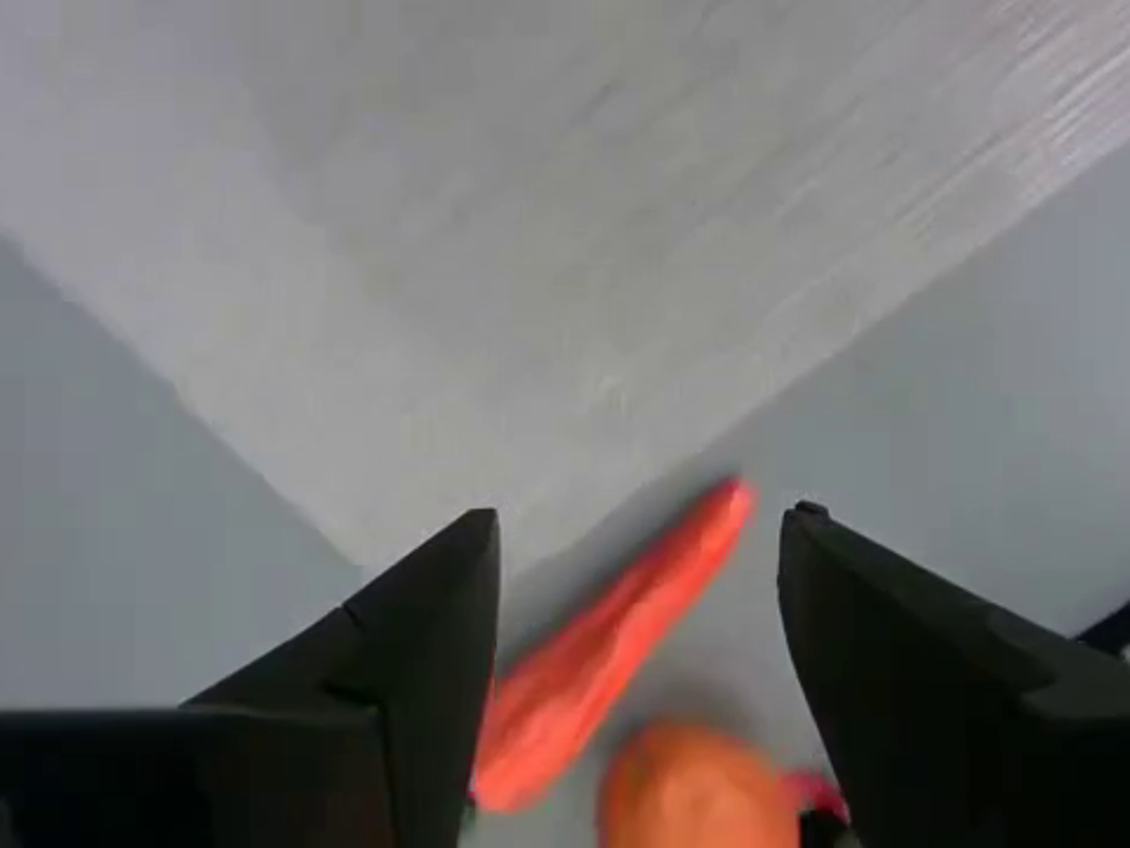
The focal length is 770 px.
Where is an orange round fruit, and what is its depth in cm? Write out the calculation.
Location: (690, 792)
Opposite edges: (603, 784), (782, 784)
Apparent size = 782 - 603 = 179 px
Actual size ≈ 6.8 cm
Distance = focal length × actual size / apparent size = 770 × 6.8 / 179 = 29.3 cm
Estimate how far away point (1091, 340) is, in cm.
26.3
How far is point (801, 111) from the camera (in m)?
0.228
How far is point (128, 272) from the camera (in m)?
0.231
